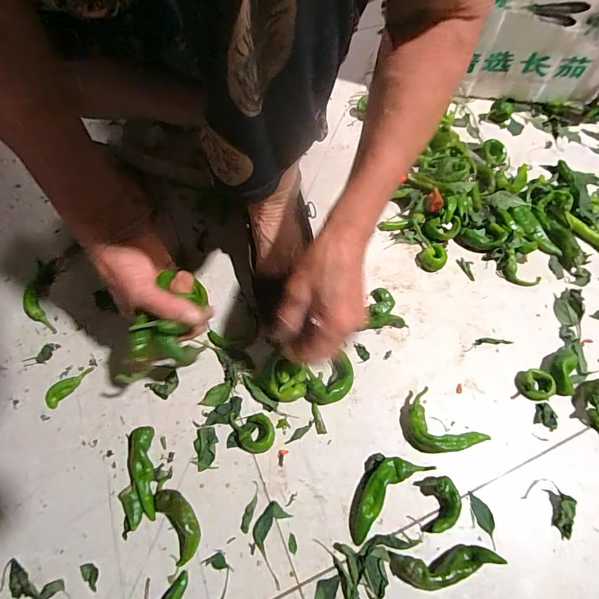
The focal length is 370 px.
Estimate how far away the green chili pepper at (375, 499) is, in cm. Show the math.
Opposite edges: (433, 466), (356, 545)
Real size ≈ 11.2 cm
Apparent size = √((433 - 356)² + (545 - 466)²) = 110 px
Depth = focal length × real size / apparent size = 370 × 11.2 / 110 = 37.7 cm
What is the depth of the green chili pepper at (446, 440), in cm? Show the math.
Opposite edges: (410, 398), (473, 446)
Real size ≈ 8.5 cm
Apparent size = √((473 - 410)² + (446 - 398)²) = 79 px
Depth = focal length × real size / apparent size = 370 × 8.5 / 79 = 39.8 cm
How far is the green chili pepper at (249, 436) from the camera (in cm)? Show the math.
Opposite edges: (233, 433), (275, 433)
Real size ≈ 4.5 cm
Apparent size = 275 - 233 = 42 px
Depth = focal length × real size / apparent size = 370 × 4.5 / 42 = 39.6 cm
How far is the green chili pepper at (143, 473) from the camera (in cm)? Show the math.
Opposite edges: (147, 426), (148, 519)
Real size ≈ 9.6 cm
Apparent size = √((148 - 147)² + (519 - 426)²) = 93 px
Depth = focal length × real size / apparent size = 370 × 9.6 / 93 = 38.2 cm
